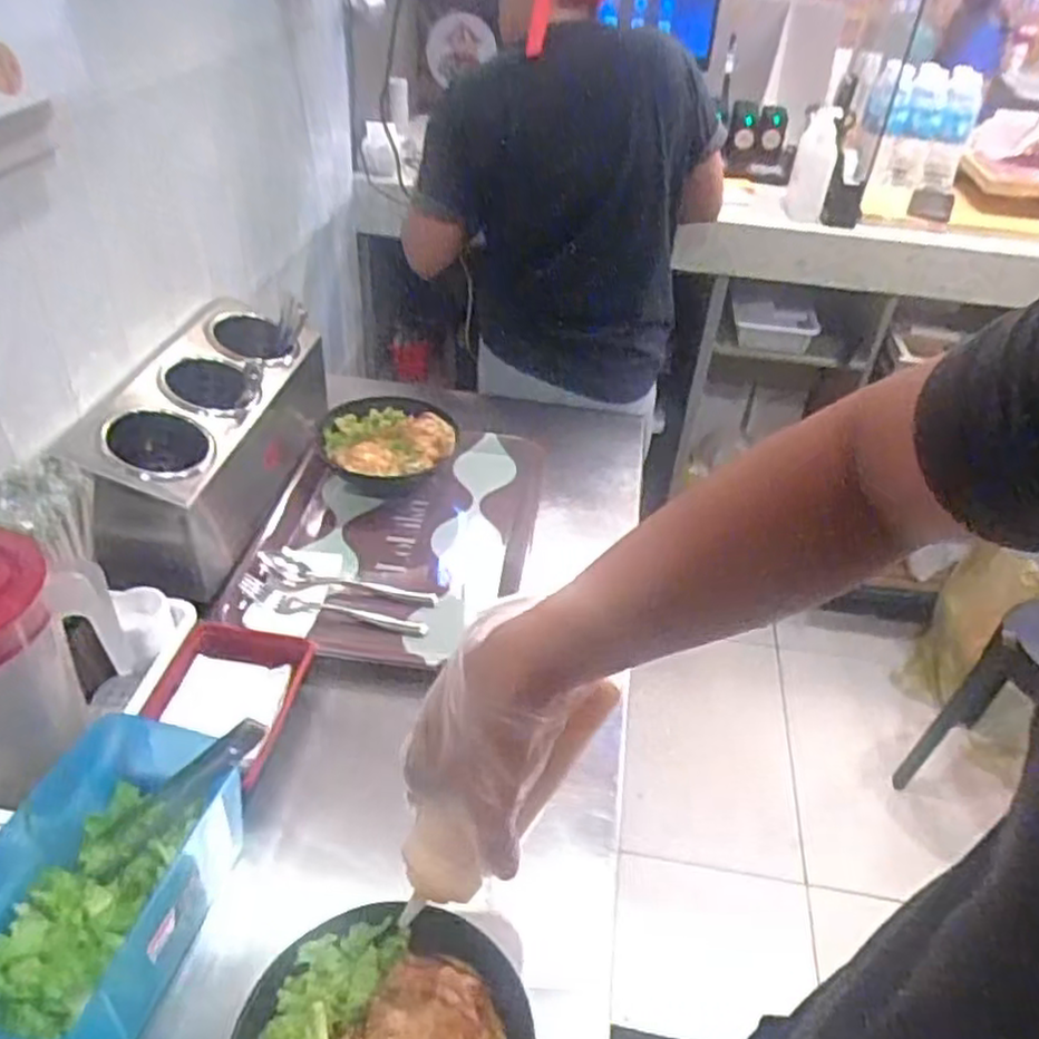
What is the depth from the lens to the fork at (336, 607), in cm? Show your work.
Edges: (239, 585), (424, 635)
Real size across the line of sight ~ 20.0 cm
Size in pixels = sqrt((424 - 239)**2 + (635 - 585)**2) = 192 px
Focal length ~ 820 px
Depth = focal length * real size / size in pixels = 820 * 20.0 / 192 = 85.4 cm
